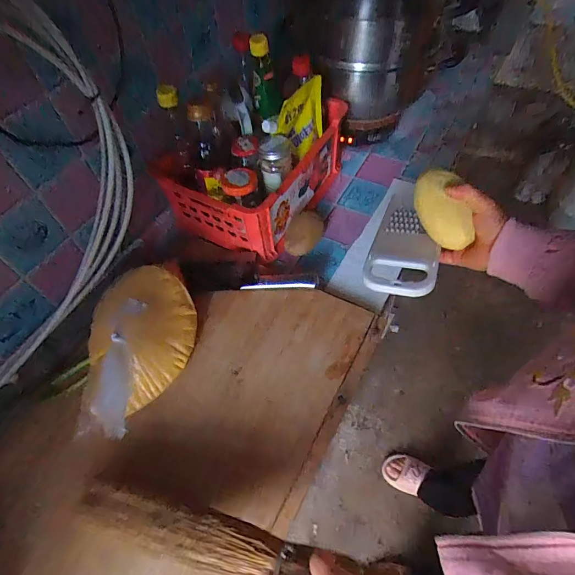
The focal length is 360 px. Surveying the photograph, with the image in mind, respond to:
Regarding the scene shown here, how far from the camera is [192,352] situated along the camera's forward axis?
61.7 cm

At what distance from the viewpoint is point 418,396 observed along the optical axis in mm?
1437

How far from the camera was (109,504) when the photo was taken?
43.8 centimetres

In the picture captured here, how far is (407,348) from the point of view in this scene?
1482mm

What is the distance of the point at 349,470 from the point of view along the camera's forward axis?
51.87 inches

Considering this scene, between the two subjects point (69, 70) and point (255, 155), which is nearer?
point (69, 70)

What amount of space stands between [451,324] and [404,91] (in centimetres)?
90.6

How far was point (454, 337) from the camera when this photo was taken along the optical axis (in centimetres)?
145.5

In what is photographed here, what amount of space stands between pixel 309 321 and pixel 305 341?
3.8 centimetres

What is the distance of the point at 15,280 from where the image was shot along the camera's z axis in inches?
23.23

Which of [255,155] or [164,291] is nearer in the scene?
[164,291]

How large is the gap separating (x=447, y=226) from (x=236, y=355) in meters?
0.395

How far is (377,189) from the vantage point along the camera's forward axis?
91.8 cm

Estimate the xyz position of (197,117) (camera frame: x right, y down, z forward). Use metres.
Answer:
(-0.151, -0.285, 0.595)

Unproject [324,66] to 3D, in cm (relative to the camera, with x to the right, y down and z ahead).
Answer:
(8.7, -51.8, 83.1)

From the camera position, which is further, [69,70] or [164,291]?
[164,291]

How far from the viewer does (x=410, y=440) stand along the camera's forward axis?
1370 mm

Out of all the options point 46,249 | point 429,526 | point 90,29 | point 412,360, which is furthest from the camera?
point 412,360

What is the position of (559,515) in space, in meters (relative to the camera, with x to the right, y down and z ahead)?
(0.169, 0.142, 0.220)

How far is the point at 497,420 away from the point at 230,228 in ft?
1.873

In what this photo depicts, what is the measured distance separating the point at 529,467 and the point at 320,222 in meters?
0.599

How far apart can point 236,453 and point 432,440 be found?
1.109m

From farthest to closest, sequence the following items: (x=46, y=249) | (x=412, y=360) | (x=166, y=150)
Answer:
1. (x=412, y=360)
2. (x=166, y=150)
3. (x=46, y=249)
